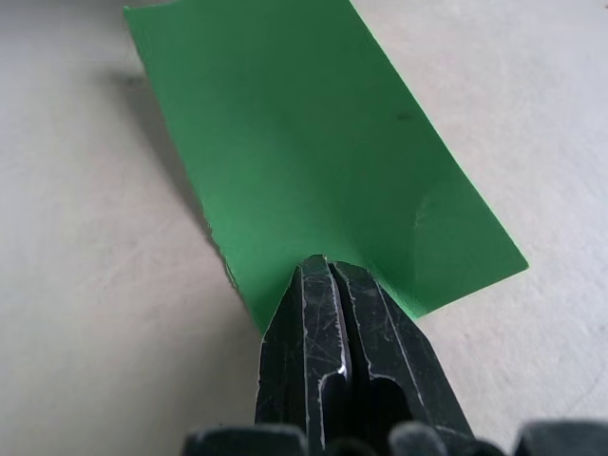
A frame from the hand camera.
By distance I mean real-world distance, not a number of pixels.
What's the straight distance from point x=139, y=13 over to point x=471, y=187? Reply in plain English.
The actual distance between point x=139, y=13 and point x=471, y=187 is close to 0.142 m.
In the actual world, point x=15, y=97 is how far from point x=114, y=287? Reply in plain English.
As the crow flies, point x=15, y=97 to point x=114, y=287 is 0.096 m.
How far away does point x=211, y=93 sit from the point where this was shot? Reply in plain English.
Relative to the camera, point x=211, y=93 sits at a depth of 0.132 m.
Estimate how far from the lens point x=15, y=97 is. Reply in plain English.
The range from the camera to point x=15, y=97 is 0.141 m.
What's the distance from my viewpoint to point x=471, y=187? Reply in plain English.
The z-distance from the camera to point x=471, y=187 is 0.115 m.
